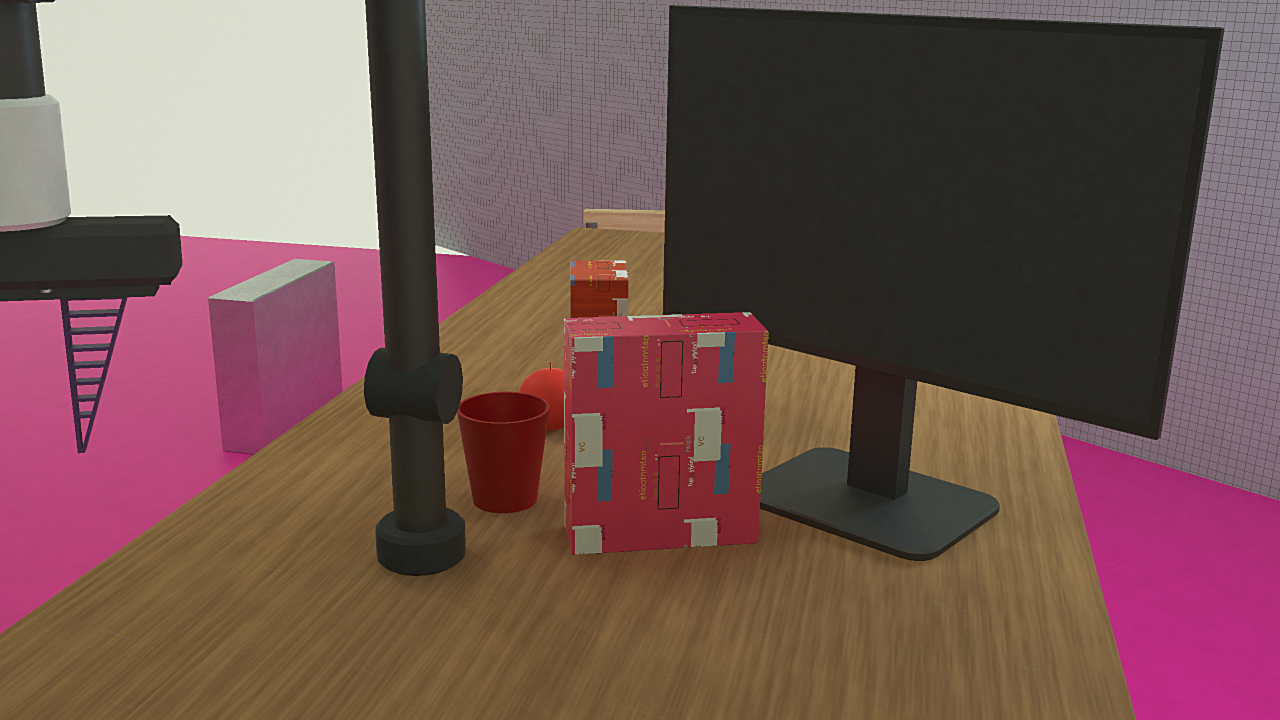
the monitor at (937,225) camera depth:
109.5 centimetres.
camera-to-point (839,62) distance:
112.4 centimetres.
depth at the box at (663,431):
108.0 centimetres.
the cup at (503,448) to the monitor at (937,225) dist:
44.9 centimetres.
